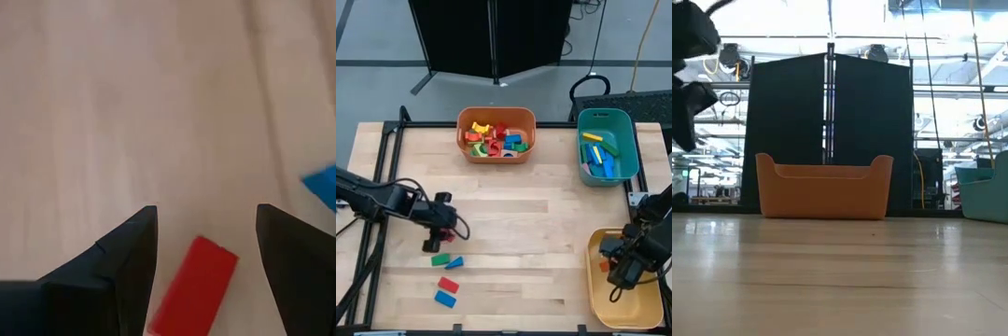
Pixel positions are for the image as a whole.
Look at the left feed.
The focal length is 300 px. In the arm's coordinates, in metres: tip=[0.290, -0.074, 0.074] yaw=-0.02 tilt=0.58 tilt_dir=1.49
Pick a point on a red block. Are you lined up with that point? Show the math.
Red block: at (195, 285)
Where the gripper would land: (190, 231)
Error right in the image ≈ 0.001 m
Error up in the image ≈ -0.029 m
Image right, in the arm's axes = (cos(yaw), sin(yaw)) = (cos(-0.02), sin(-0.02)) = (1.000, -0.020)
Image up, in the arm's axes = (-sin(yaw), cos(yaw)) = (0.020, 1.000)
Move = error right · image right + error up · image up = 0.001 · (1.000, -0.020) + (-0.029) · (0.020, 1.000) = (0.000, -0.029) m
Target = tip + move = (0.290, -0.074) + (0.000, -0.029) = (0.290, -0.103) m
Length of the move = √(0.000² + (-0.029)²) = 0.029 m
Lined up (within 0.02 m)? 0.029 ≥ 0.02, so no
